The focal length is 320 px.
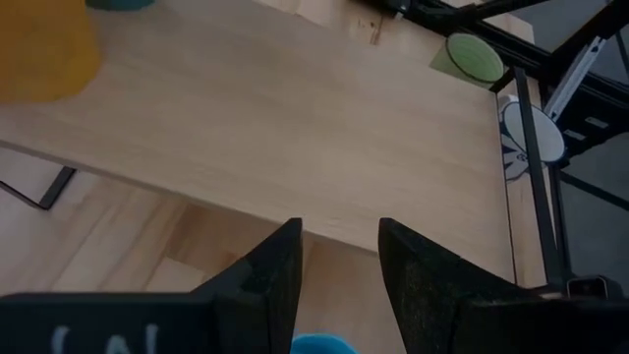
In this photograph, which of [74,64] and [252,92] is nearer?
[74,64]

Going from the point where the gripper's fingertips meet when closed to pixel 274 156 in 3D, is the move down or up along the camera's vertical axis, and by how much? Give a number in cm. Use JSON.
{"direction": "up", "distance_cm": 3.5}

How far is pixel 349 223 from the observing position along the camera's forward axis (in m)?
0.22

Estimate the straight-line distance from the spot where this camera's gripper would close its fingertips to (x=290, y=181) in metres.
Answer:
0.11

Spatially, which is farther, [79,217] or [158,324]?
[79,217]

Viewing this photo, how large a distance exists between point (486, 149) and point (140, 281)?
1.106ft

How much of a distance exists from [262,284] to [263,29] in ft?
0.86

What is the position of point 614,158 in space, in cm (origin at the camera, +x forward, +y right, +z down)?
(206.0, 195.1, -14.0)

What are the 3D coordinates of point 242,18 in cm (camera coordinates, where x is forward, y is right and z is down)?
(27.3, -6.4, -14.0)

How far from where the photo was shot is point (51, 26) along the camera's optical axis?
0.16 metres

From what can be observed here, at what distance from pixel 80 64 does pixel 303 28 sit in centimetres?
17.7

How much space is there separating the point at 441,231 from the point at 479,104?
0.15m

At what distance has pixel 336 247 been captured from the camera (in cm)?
21.5

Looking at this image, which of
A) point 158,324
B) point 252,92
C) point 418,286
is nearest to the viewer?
point 158,324

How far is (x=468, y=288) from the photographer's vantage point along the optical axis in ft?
0.20

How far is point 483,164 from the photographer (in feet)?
0.90

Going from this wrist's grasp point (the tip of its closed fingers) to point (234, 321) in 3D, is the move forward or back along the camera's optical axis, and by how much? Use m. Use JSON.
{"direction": "back", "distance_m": 0.067}

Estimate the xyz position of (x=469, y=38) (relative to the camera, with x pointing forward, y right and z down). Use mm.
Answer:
(432, 209, -194)

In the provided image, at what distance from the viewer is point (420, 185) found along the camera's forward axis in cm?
24.8

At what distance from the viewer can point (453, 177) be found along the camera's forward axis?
0.855 feet

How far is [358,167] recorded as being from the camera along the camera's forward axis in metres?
0.24

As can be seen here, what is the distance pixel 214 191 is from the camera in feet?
0.66

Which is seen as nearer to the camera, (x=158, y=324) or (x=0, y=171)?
(x=158, y=324)

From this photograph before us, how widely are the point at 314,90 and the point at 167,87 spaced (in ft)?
0.36

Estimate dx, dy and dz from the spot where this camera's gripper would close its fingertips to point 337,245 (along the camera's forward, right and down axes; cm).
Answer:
(10.3, 0.4, 2.4)

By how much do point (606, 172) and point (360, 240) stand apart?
2519 millimetres

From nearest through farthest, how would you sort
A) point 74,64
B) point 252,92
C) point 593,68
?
point 74,64 → point 252,92 → point 593,68
